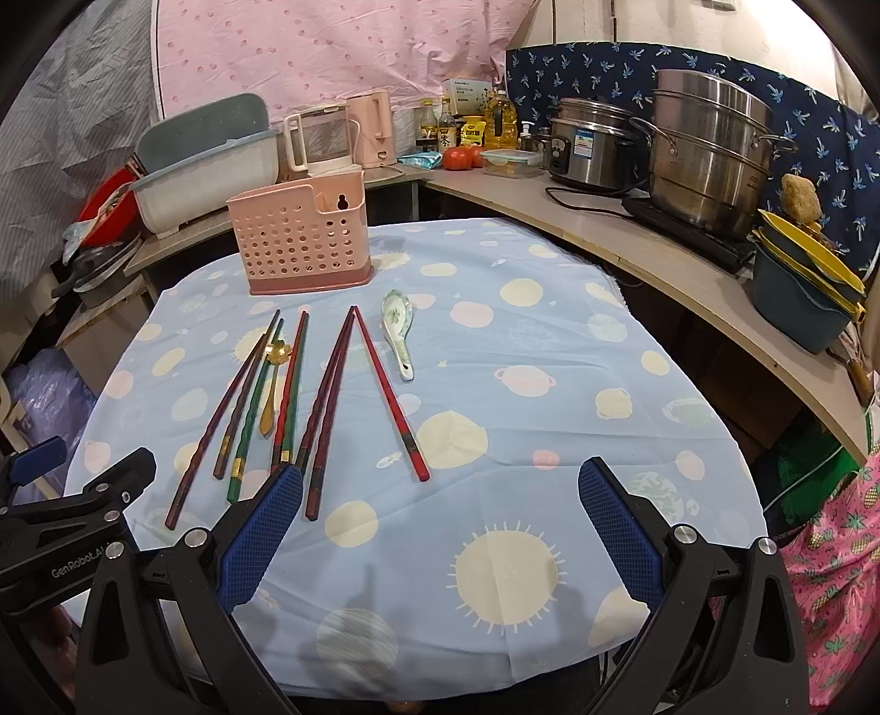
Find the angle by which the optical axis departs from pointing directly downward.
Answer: about 50°
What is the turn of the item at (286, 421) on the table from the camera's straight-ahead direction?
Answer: about 11°
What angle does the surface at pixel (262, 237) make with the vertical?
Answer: about 0°
